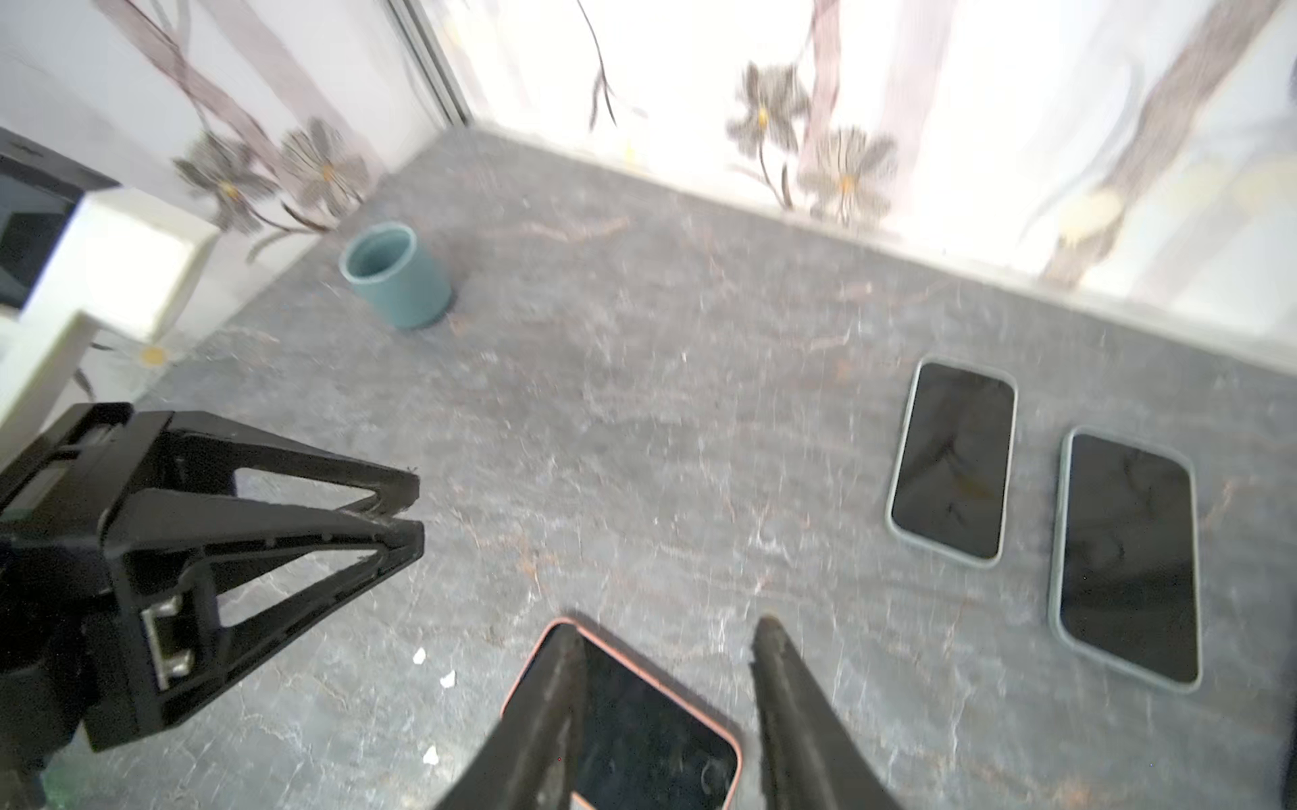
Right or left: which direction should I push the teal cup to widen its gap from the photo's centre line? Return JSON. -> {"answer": "left"}
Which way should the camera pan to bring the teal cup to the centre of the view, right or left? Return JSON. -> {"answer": "left"}
